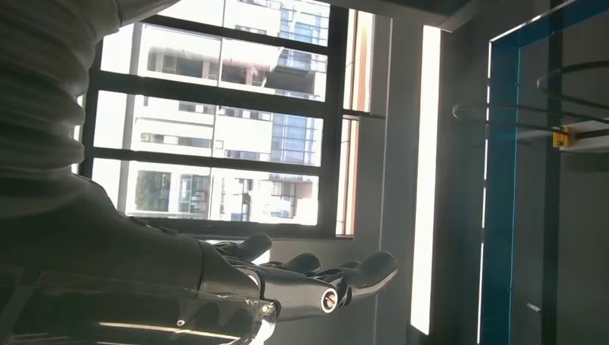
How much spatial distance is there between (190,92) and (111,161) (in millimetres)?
944

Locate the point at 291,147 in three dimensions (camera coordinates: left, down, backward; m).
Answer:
(0.123, -0.240, -3.163)

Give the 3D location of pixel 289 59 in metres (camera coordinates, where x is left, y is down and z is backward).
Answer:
(0.146, -1.103, -3.187)

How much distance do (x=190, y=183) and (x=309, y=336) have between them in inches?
70.02

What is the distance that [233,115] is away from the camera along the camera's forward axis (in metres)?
3.11

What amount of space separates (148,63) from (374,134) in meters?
2.23

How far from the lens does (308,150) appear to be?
125.25 inches

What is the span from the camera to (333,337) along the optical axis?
291.9cm

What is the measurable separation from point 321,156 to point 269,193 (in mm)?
618

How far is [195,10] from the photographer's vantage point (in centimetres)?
308.1

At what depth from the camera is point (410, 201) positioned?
118.36 inches

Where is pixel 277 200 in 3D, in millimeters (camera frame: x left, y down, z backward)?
(259, 269, -3119)

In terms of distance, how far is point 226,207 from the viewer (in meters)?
3.05

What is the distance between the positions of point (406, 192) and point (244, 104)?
68.28 inches

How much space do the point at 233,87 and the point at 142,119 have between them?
2.902 ft

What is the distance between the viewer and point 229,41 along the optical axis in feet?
10.24

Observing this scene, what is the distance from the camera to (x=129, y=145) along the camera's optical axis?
9.702 ft

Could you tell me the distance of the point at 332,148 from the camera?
319.5cm
